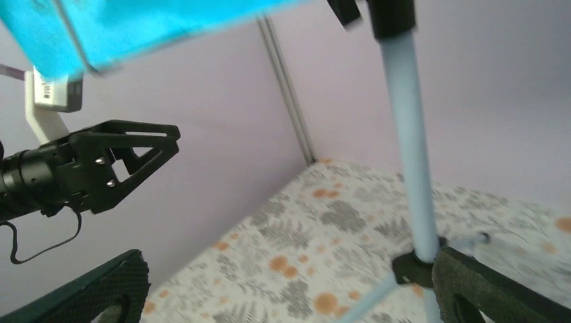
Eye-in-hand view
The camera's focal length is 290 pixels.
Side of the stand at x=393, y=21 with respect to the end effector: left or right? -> Right.
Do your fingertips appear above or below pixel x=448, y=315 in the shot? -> Above.
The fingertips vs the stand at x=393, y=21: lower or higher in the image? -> Lower.
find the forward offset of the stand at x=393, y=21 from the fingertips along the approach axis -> 104 millimeters.
